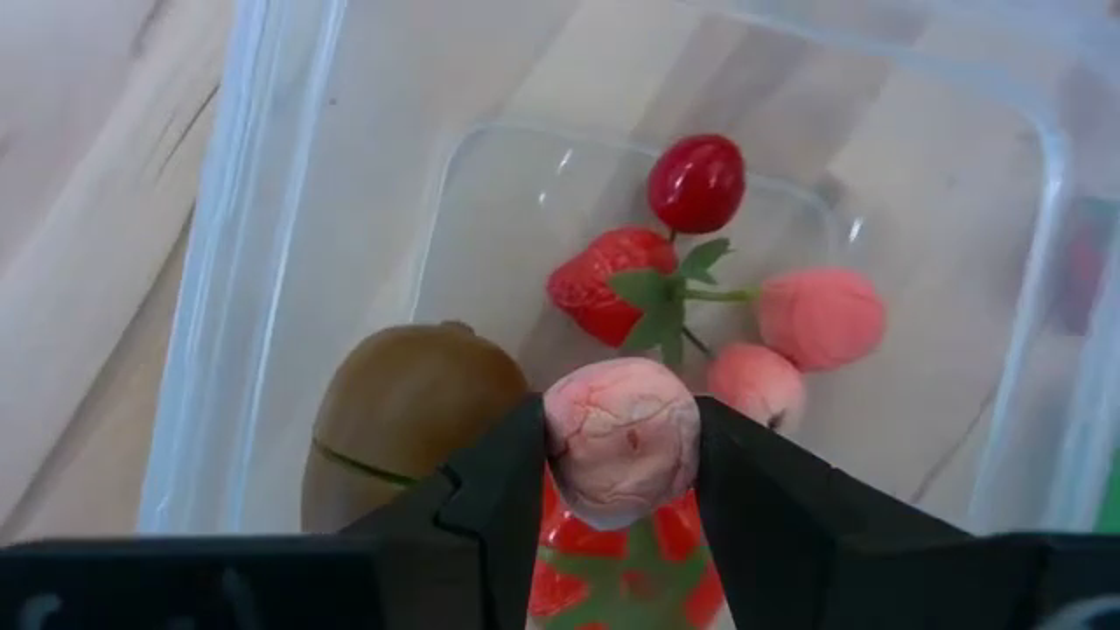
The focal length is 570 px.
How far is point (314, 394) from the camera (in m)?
0.169
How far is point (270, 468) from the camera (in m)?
0.169
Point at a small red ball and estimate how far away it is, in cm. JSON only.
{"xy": [699, 181], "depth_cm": 14.8}
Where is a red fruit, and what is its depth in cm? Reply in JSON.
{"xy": [604, 569], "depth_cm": 13.1}
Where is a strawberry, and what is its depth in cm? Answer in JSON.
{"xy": [604, 296], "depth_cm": 14.9}
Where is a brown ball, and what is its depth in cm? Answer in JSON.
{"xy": [412, 412], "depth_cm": 12.6}
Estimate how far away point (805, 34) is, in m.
0.173
